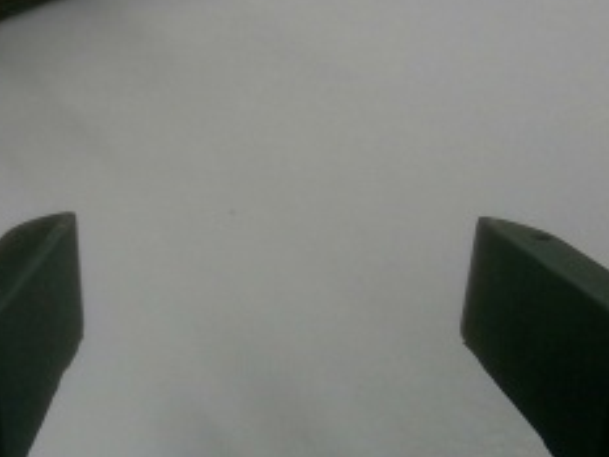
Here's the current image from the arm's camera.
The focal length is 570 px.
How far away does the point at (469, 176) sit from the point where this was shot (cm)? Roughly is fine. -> 26 cm
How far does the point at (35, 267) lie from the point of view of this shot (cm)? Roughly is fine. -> 8 cm
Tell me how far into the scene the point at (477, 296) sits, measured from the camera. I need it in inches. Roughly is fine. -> 4 in
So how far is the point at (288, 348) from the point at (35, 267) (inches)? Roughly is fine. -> 5 in
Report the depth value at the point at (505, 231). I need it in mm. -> 94 mm
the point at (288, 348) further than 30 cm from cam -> no
